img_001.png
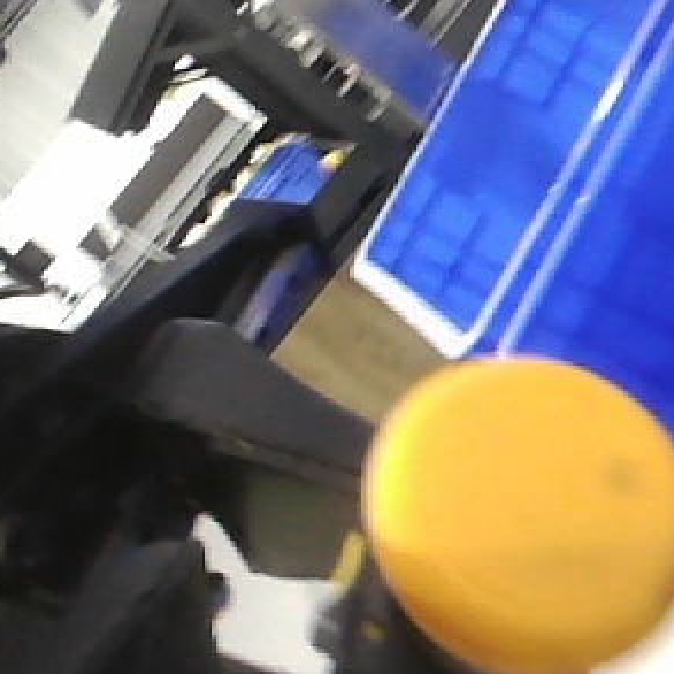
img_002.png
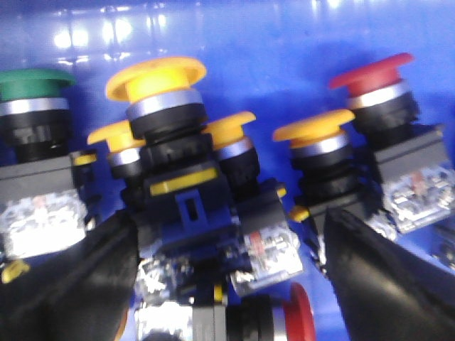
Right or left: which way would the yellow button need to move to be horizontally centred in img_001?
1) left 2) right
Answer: 1
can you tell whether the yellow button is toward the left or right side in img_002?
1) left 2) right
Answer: 1
